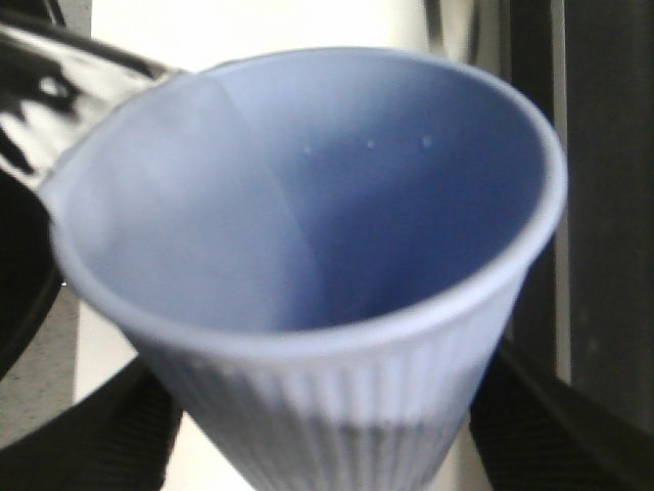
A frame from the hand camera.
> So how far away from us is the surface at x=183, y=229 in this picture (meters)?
0.111 m
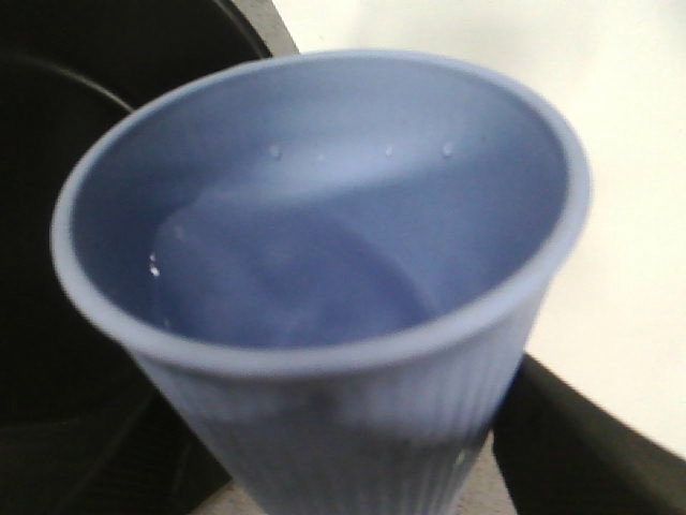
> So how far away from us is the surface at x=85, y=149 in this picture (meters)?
0.230 m
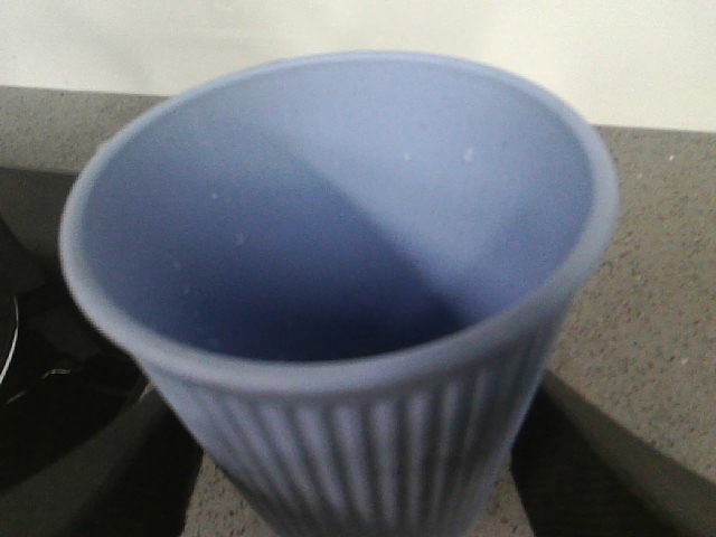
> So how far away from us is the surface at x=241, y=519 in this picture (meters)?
0.211 m
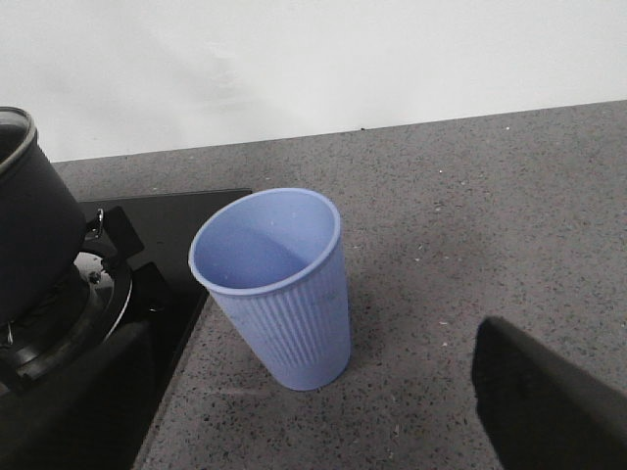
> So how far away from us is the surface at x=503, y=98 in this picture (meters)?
0.477 m
